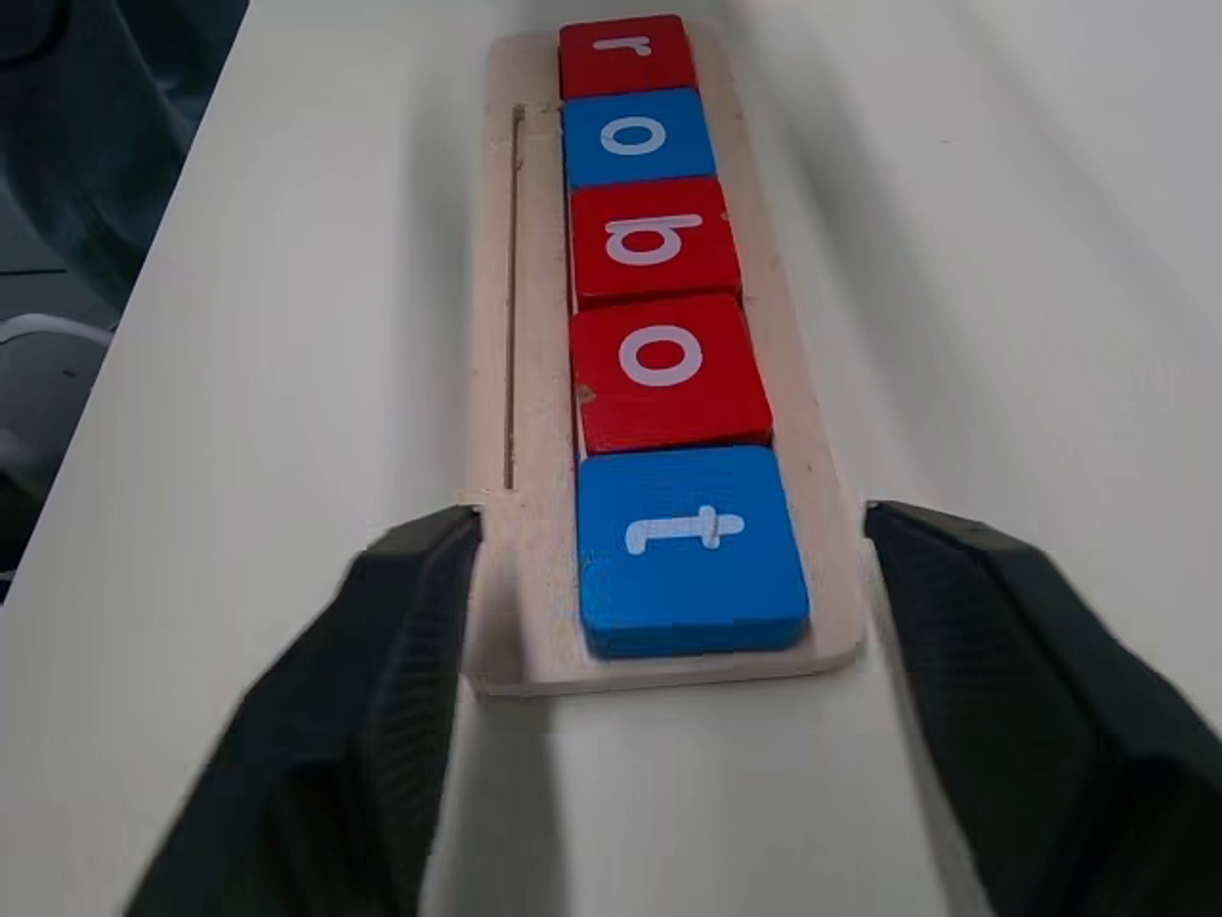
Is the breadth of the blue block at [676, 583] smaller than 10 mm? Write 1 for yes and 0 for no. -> 0
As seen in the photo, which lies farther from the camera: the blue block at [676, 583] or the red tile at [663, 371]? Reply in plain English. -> The red tile is deeper.
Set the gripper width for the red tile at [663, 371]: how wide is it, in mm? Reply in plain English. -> 30 mm wide.
